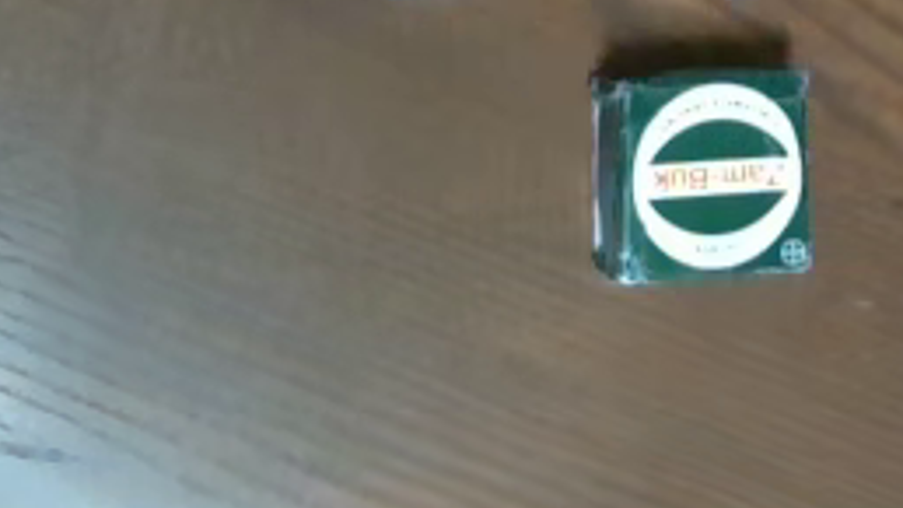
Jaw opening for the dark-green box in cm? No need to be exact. ~6 cm
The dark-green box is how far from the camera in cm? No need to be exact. ~34 cm
